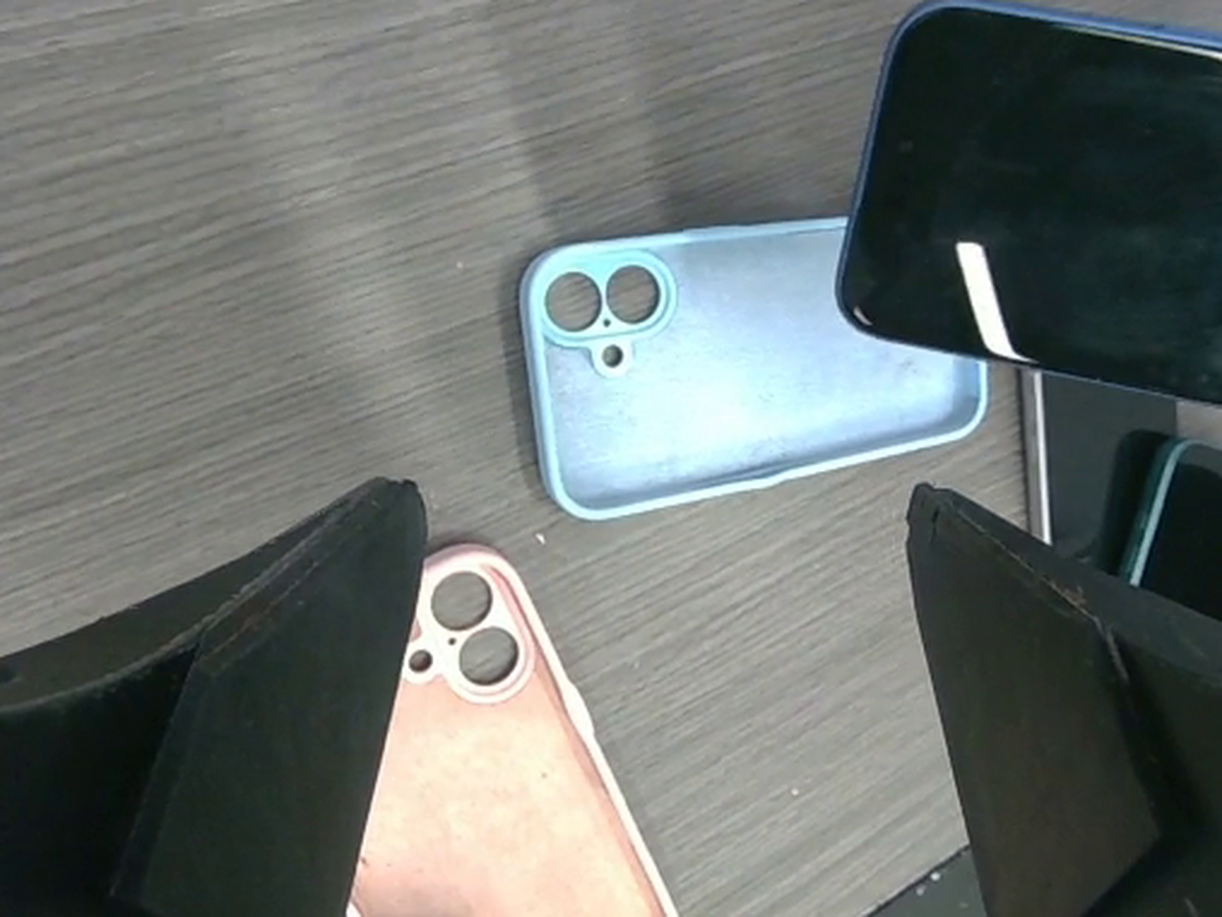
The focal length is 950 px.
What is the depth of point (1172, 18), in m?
0.354
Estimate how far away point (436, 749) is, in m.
0.252
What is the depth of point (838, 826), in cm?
31.4
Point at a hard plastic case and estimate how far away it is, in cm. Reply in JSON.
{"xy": [744, 388], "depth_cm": 28.6}
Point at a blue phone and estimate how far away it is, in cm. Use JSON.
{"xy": [1151, 208], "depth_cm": 18.0}
